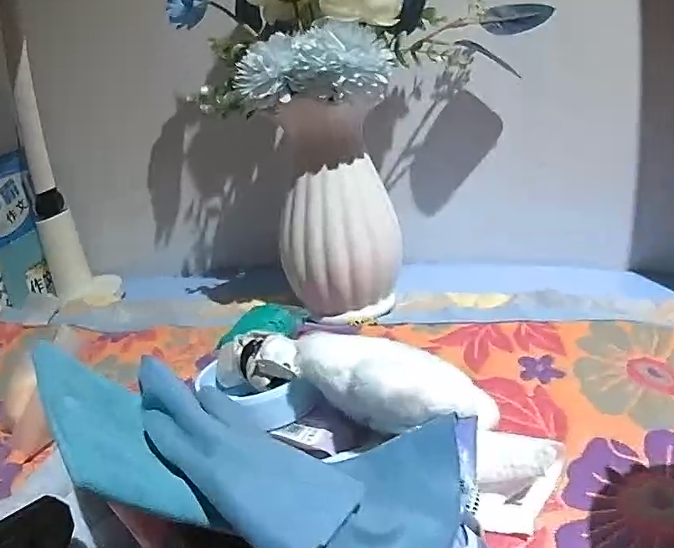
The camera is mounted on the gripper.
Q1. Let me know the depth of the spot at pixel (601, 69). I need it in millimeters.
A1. The camera is 385 mm from the spot at pixel (601, 69).

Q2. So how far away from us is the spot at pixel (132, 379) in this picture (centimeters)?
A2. 35.6 cm.

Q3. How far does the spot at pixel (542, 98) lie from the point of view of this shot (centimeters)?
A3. About 41.3 cm.

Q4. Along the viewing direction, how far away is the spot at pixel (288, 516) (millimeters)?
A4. 112 mm from the camera.

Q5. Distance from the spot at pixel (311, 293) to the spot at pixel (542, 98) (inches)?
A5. Around 10.3 in, point to point.

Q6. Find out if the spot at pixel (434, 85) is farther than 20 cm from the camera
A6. yep

